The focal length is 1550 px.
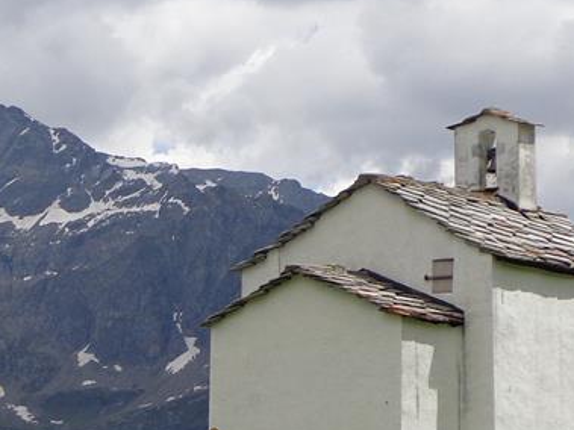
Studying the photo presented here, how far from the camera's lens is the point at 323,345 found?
46398 mm

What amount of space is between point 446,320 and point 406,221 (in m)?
4.83

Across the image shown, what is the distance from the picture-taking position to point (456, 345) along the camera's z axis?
47.1m

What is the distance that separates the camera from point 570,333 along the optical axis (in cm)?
4979

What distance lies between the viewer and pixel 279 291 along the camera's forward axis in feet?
157

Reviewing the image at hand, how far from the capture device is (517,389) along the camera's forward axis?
4732 centimetres

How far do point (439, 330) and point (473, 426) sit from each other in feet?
9.91

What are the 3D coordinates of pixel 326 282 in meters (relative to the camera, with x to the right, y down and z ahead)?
(1.16, 2.02, 46.37)

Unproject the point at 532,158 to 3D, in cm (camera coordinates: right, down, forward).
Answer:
(901, -207, 5786)

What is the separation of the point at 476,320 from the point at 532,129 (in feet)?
43.0

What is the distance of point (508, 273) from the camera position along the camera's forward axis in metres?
47.5

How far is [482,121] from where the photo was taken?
57.8m

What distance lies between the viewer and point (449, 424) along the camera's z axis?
46461 millimetres

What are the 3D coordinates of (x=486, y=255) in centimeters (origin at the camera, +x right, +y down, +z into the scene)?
(599, 122, 4702)

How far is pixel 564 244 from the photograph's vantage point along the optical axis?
52.8 metres
